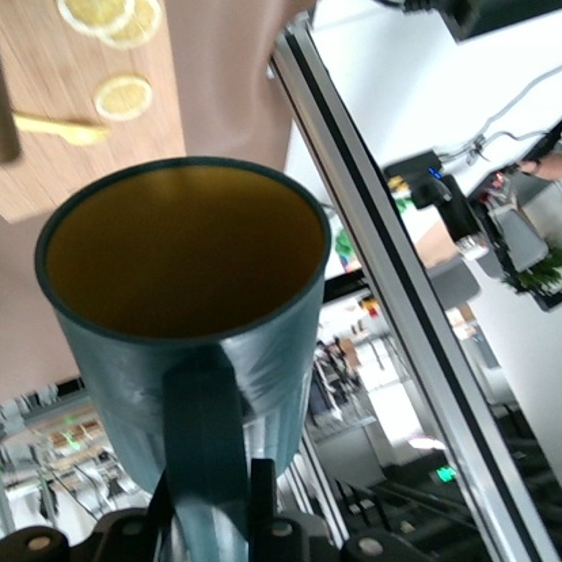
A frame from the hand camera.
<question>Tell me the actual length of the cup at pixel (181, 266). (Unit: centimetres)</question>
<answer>10.8</answer>
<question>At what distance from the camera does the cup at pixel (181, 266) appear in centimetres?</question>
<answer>18.5</answer>
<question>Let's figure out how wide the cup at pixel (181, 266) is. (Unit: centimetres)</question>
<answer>6.7</answer>
